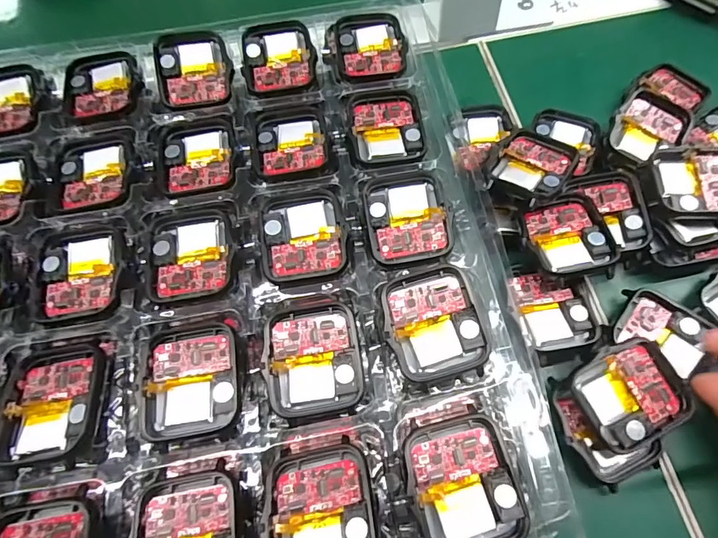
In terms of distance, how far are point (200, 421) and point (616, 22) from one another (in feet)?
1.118

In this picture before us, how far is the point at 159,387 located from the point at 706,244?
0.828ft

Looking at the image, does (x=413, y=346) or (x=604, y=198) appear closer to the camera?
(x=413, y=346)

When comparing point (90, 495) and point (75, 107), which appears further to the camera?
point (75, 107)

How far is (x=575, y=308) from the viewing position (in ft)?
0.624

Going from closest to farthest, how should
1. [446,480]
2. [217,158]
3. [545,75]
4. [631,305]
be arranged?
[446,480] → [631,305] → [217,158] → [545,75]

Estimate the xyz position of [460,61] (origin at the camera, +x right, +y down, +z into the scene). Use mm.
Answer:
(67, -135, 280)

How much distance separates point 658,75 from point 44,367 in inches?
13.68

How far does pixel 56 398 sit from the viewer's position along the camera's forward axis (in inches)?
6.95

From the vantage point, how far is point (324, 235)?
7.78 inches

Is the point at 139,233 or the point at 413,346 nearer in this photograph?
the point at 413,346

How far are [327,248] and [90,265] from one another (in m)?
0.103

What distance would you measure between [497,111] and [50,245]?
0.774 feet

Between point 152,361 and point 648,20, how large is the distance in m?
0.358

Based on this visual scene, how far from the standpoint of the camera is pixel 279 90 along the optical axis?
9.33 inches

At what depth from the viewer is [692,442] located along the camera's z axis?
0.190 m

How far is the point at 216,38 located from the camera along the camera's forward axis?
24.4 cm

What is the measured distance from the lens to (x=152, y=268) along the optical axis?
0.197 m

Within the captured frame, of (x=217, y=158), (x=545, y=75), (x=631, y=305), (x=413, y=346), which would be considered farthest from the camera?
(x=545, y=75)

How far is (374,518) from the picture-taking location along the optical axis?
0.146m

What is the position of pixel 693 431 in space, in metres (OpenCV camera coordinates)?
(0.155, 0.075, 0.191)

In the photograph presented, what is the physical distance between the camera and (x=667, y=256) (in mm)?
204

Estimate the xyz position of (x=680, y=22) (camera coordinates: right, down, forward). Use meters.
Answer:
(0.215, -0.165, 0.277)
